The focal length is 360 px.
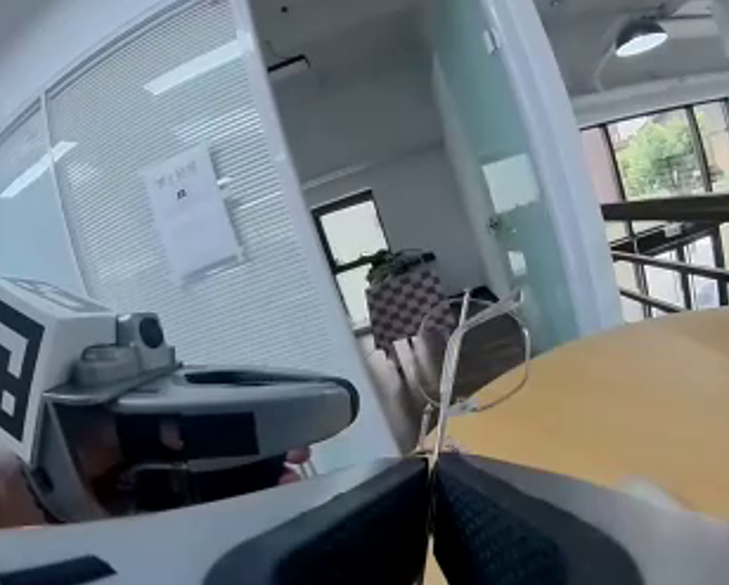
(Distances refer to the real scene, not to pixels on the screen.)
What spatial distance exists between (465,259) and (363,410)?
10.216 feet

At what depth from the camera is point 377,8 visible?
2700 mm

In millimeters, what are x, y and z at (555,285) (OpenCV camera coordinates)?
(782, -26, 1340)

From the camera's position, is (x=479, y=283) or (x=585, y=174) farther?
(x=479, y=283)

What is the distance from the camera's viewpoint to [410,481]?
9.8 cm

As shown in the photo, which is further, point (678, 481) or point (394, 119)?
point (394, 119)

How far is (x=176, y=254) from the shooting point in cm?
137.8

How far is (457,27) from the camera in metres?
1.395

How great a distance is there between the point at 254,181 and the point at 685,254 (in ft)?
17.922

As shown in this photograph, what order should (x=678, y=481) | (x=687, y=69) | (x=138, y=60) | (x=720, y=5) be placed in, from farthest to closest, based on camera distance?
(x=687, y=69) > (x=720, y=5) > (x=138, y=60) > (x=678, y=481)

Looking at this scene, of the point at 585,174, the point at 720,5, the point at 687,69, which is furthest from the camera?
the point at 687,69

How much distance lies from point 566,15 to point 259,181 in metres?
4.164

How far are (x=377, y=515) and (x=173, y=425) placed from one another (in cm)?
10.7

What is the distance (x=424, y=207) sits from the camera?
408.2 cm

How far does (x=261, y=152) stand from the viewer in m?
1.262

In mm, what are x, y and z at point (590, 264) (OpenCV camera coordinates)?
(818, -101, 1134)

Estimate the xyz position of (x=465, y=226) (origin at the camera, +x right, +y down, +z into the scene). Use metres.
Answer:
(1.170, -0.786, 4.051)

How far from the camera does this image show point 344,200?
4299mm

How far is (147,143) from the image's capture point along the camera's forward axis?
1.319 metres

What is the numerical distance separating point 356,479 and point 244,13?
1.610m

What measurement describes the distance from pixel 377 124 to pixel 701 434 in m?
4.002

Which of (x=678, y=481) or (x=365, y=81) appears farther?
(x=365, y=81)

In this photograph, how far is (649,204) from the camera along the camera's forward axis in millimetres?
930
